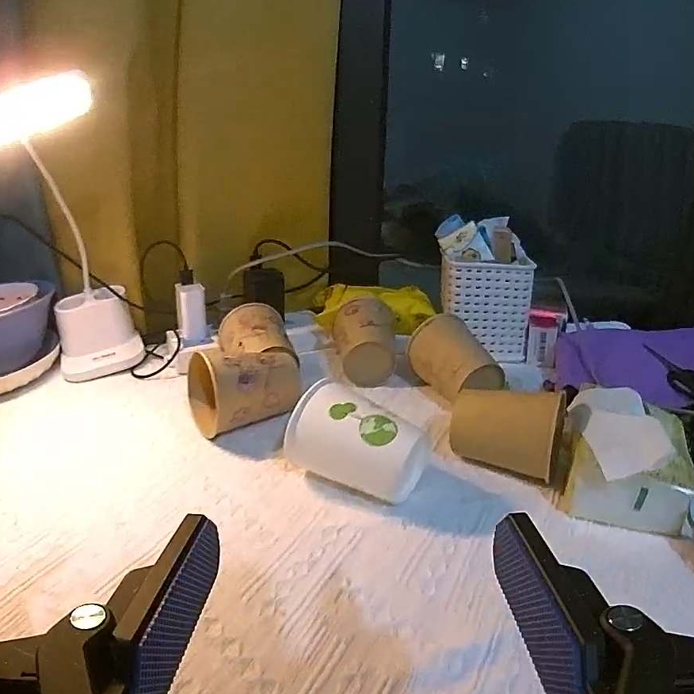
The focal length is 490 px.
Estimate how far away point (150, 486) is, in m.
0.336
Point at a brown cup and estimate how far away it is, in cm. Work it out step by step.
Position in the image: (233, 391)
Edges: (232, 355), (256, 421)
Apparent size = √((256 − 232)² + (421 − 355)²) = 70 px
Real size ≈ 5.7 cm
Distance from the camera = focal length × real size ÷ apparent size = 490 × 5.7 ÷ 70 = 39.9 cm
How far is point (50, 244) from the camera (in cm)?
48.2
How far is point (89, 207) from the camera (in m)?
0.462
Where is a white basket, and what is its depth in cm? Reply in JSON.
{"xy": [488, 295], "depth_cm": 50.9}
